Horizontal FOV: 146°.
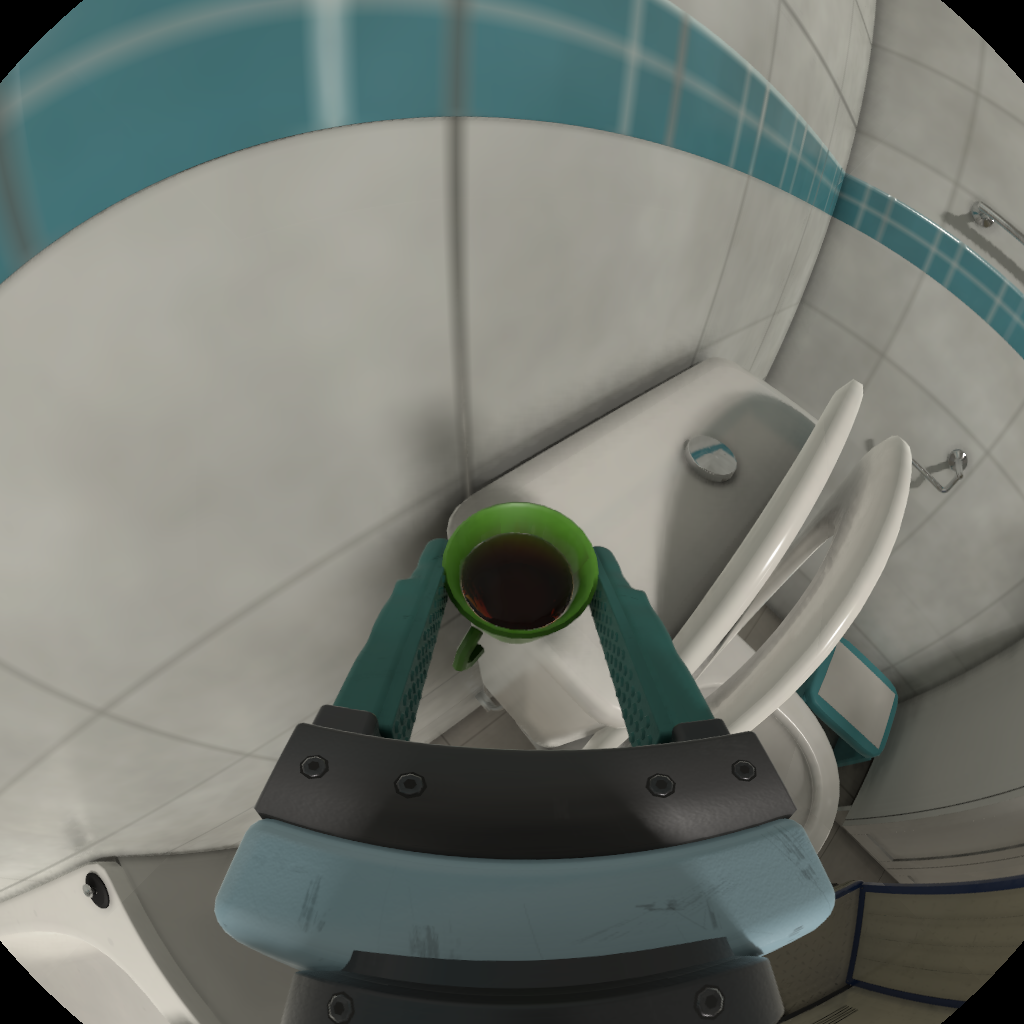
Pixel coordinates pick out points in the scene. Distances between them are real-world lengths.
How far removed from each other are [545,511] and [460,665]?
2.60 inches

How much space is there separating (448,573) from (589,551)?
0.051 meters

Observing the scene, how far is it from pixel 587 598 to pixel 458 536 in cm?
5.2

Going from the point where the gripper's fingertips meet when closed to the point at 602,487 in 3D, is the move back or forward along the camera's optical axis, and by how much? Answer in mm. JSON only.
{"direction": "forward", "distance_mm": 90}

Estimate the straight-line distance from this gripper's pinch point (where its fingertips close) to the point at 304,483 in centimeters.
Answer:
10.6

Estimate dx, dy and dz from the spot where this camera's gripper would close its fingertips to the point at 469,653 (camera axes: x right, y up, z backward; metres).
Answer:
(-0.017, -0.027, 0.038)

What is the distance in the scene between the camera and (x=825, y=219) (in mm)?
415

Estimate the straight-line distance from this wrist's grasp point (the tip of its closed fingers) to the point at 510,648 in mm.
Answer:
126

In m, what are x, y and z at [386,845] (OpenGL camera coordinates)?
(-0.016, -0.043, -0.037)

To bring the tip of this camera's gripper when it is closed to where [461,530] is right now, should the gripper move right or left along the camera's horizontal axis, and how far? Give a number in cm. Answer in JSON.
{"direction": "left", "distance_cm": 2.2}

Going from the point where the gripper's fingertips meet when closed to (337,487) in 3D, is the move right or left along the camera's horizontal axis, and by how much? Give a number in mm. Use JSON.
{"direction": "left", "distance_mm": 90}

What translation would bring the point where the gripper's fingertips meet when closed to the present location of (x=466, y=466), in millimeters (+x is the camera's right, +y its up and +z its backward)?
(-32, 49, -85)

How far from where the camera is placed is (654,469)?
0.269 meters

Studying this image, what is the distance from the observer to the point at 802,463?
154 millimetres

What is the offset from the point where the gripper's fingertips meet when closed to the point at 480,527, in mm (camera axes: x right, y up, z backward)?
(-15, 15, 12)

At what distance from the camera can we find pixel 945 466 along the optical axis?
1.520 ft

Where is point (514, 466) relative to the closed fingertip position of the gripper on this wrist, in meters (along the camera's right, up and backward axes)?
(-0.001, 0.054, -0.124)

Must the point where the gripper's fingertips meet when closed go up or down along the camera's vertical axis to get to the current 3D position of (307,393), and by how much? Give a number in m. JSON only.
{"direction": "up", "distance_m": 0.069}

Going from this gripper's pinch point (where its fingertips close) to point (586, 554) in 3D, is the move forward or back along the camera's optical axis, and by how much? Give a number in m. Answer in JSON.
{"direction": "back", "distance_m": 0.021}

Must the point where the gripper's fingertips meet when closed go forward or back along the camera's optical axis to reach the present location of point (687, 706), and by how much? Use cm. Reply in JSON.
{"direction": "back", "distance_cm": 9.1}
